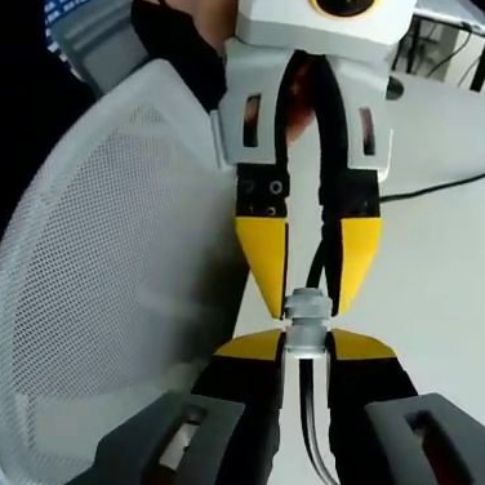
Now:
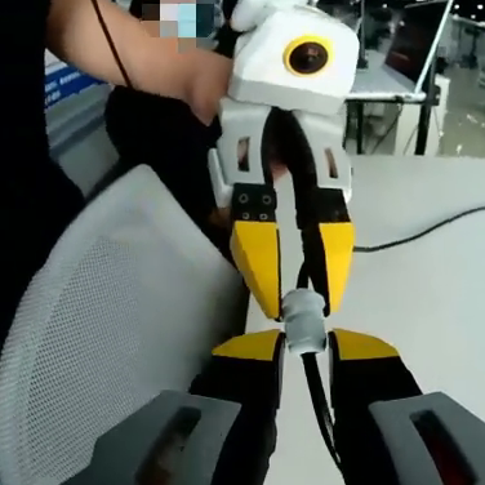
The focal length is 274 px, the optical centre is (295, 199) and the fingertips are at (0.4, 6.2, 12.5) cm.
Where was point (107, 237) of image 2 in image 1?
[111, 144]
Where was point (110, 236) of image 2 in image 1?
[114, 143]
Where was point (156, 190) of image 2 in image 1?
[172, 89]
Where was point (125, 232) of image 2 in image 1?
[133, 137]
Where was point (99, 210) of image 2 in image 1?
[102, 114]
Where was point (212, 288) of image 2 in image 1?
[226, 206]
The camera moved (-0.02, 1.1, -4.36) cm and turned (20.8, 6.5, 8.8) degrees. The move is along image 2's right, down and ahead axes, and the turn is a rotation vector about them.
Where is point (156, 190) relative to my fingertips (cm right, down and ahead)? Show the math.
Same point in image 1: (172, 89)
Lens distortion: too large to triangulate
Depth by eye ≈ 30.4 cm
Right of the camera ≈ -17.1 cm
Down from the camera ≈ -1.1 cm
Offset = (right, down, depth) - fingertips = (-17.1, -1.1, 30.4) - (0.4, 6.2, 12.5) = (-17.5, -7.3, 17.9) cm
Between the fingers? no
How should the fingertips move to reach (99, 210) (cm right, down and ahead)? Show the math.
Same point in image 1: (102, 114)
Lens distortion: large, but it mostly cancels out here
Corrected for the turn = (102, 114) rotated by (-20.8, -6.5, -8.8) degrees = (53, 247)
Shift in x = 53 - 99 = -46 px
Pixels from centre = 53 - 295 = -242 px
Depth = (focal length * move right - pixels from centre * move ahead) / shift = (274 * (-0.02) - (-242) * (-4.36)) / (-46) = (-5.48 - 1055.12) / (-46) = -1060.6 / (-46) = 23.1 cm
Right of the camera ≈ -20.4 cm
Down from the camera ≈ 1.2 cm
Offset = (right, down, depth) - fingertips = (-20.4, 1.2, 23.1) - (0.4, 6.2, 12.5) = (-20.8, -5.0, 10.6) cm
Between the fingers? no
